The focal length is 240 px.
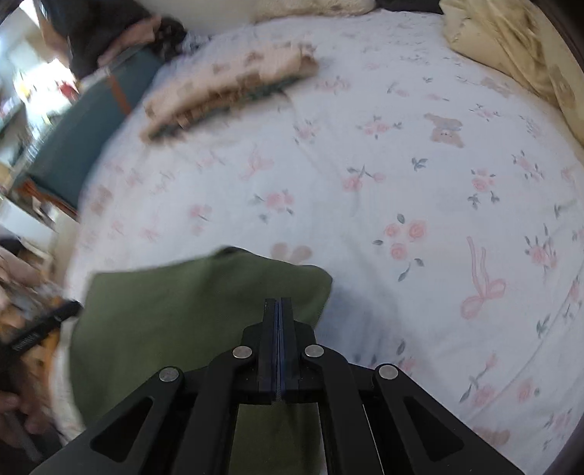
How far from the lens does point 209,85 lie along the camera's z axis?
303 mm

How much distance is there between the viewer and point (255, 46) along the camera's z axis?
55.9cm

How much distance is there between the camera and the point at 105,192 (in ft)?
1.23

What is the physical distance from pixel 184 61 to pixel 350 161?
1041 mm

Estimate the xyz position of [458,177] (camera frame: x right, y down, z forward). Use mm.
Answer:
(161, -59, 183)

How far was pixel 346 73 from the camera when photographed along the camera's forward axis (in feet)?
1.00

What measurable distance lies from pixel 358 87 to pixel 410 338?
31.8 cm

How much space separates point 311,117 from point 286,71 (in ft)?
0.33

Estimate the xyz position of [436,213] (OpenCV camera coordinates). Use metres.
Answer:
(0.126, -0.022, 0.177)

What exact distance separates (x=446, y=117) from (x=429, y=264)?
0.19 metres

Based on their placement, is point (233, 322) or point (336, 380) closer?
point (336, 380)

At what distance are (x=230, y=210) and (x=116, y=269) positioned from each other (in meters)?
0.20

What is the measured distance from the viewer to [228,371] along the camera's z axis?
65mm

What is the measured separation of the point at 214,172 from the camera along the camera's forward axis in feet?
0.98

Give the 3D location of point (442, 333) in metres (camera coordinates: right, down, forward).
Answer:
(0.110, 0.068, 0.136)

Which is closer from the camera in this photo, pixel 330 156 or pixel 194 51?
pixel 330 156

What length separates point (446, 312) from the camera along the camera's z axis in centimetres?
14.2

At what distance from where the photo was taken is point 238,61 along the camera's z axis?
318 mm

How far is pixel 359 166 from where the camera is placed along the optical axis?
8.91 inches

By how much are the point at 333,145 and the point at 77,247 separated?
517 millimetres

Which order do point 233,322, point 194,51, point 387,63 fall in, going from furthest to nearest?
point 194,51, point 387,63, point 233,322

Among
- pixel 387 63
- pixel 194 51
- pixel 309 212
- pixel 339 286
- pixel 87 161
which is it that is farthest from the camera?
pixel 194 51

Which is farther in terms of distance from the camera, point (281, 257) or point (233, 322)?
point (281, 257)
